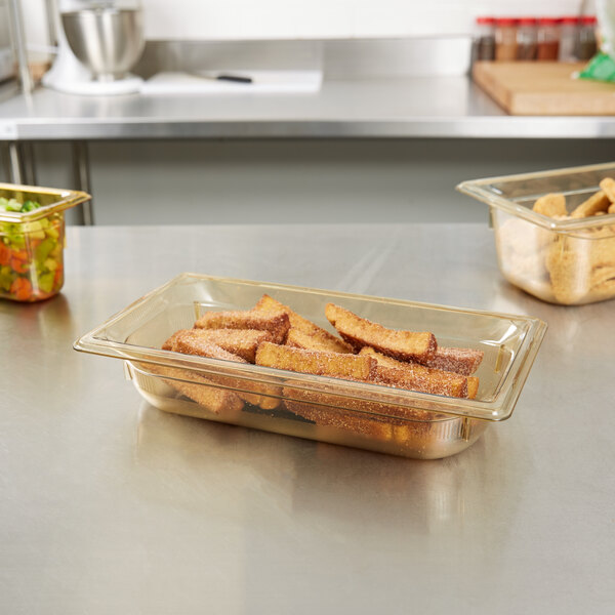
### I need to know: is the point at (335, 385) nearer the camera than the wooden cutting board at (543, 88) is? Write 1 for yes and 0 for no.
1

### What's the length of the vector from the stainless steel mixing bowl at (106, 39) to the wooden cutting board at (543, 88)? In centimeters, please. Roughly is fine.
approx. 105 cm

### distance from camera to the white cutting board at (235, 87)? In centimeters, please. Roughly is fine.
approx. 298 cm

